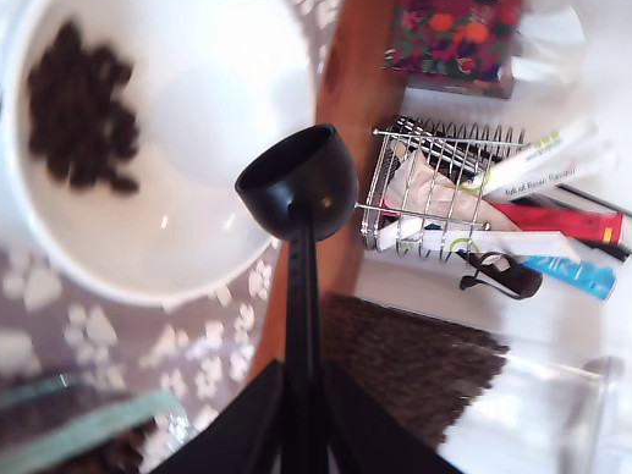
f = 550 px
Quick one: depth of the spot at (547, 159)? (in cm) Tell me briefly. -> 53.7 cm, roughly.
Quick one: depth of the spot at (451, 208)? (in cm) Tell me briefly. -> 56.2 cm, roughly.
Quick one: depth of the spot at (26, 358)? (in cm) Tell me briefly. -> 23.4 cm, roughly.
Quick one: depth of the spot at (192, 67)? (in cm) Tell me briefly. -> 22.6 cm, roughly.
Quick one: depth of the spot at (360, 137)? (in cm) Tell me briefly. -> 57.9 cm, roughly.
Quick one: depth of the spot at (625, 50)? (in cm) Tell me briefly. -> 61.2 cm, roughly.
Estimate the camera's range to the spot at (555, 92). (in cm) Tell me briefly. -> I'd say 63.1 cm.
